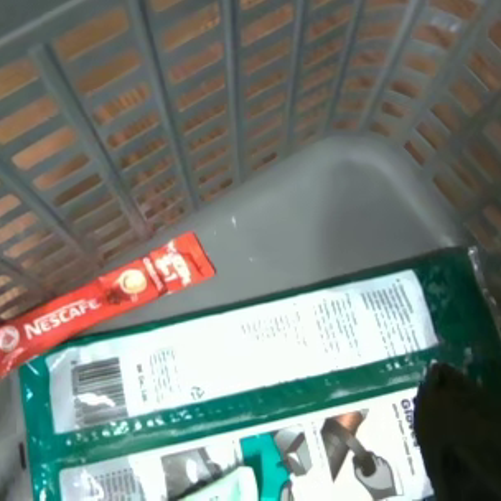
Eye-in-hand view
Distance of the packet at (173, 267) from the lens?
Roughly 0.36 m from the viewpoint.
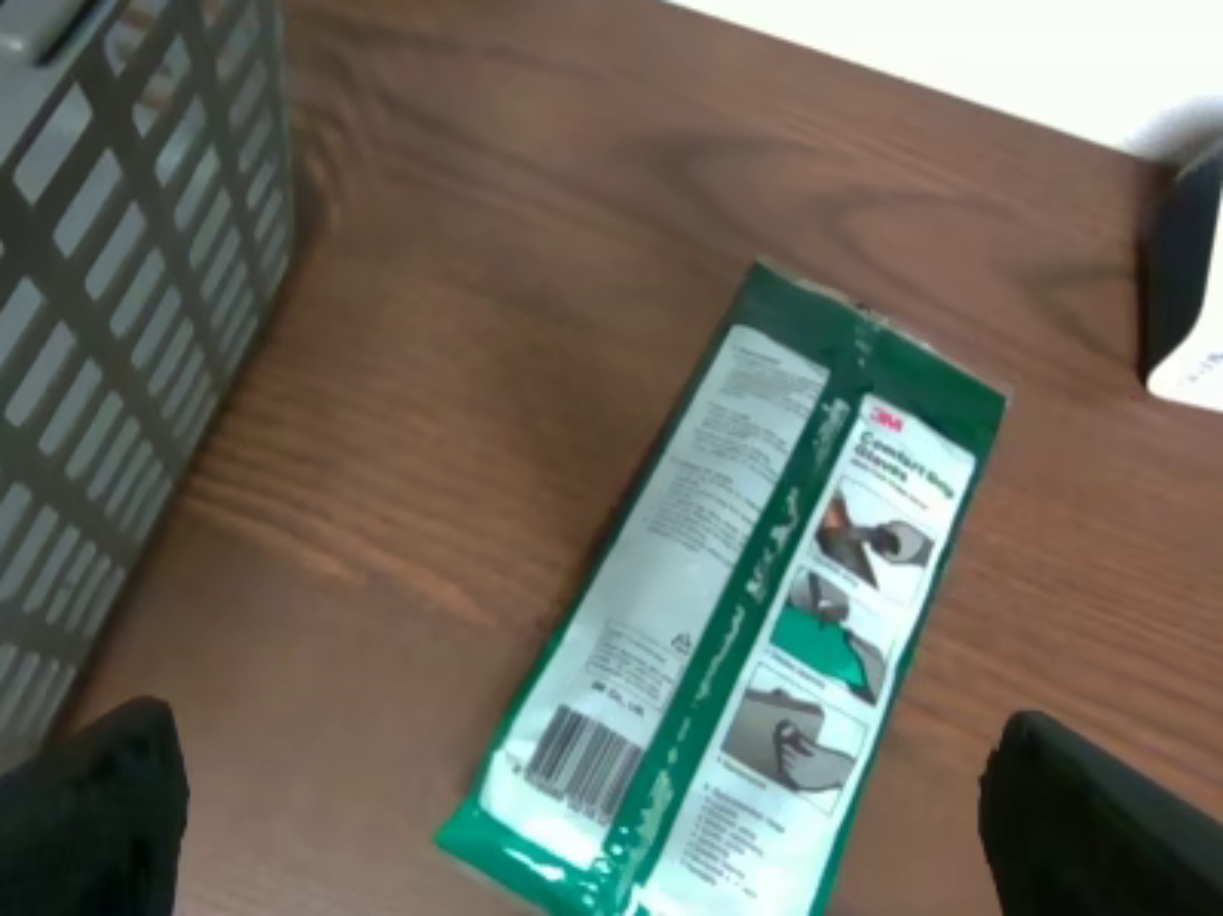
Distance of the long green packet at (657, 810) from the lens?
Roughly 0.36 m from the viewpoint.
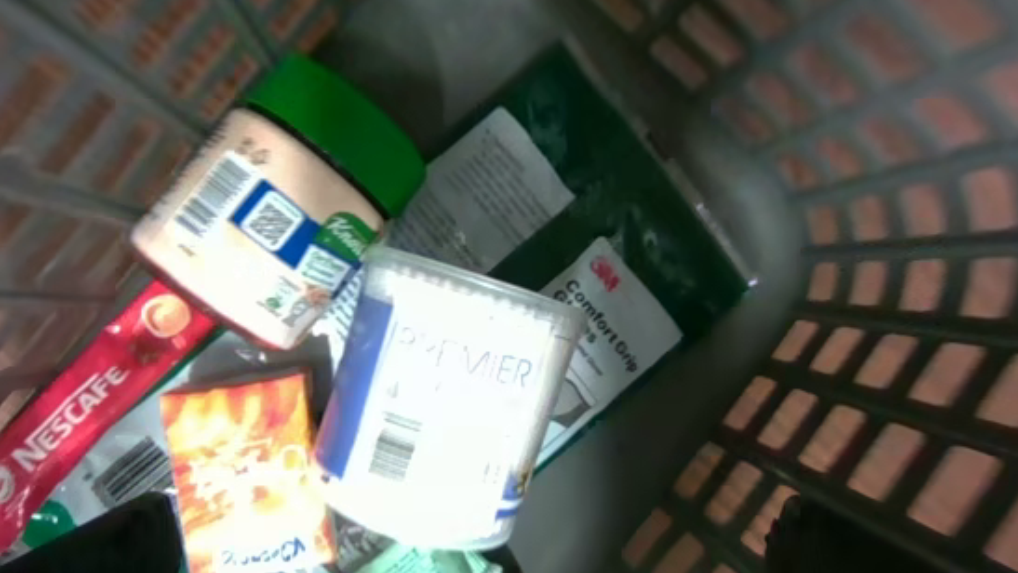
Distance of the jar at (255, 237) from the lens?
Roughly 0.18 m from the viewpoint.
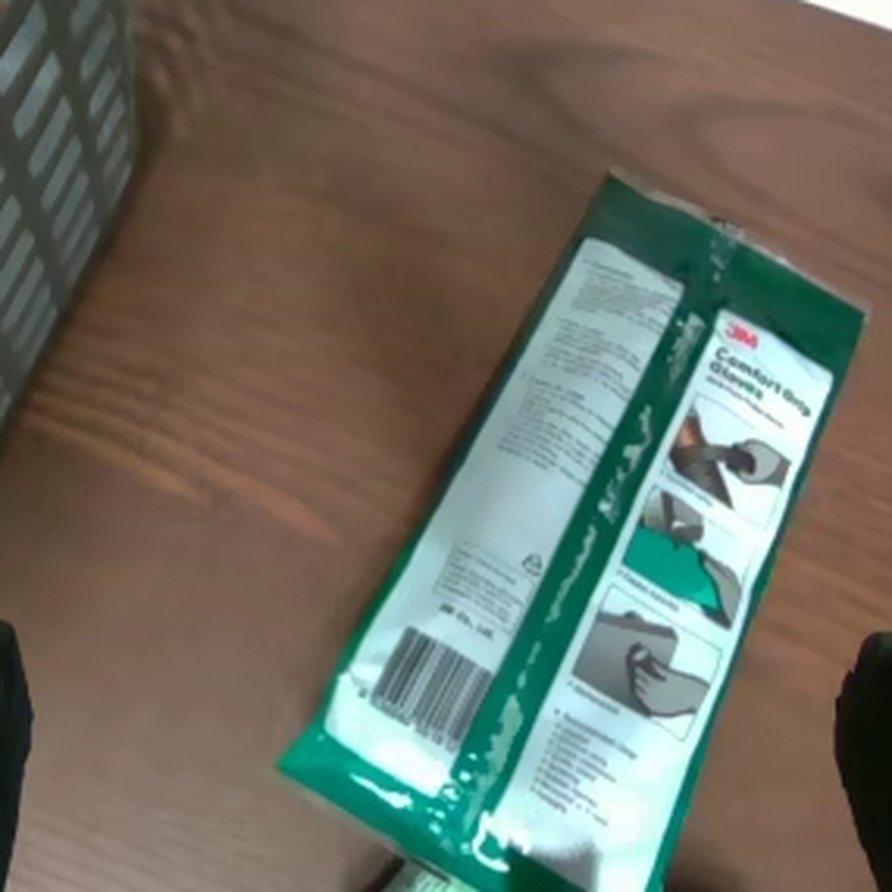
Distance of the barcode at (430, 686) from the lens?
Roughly 0.37 m from the viewpoint.
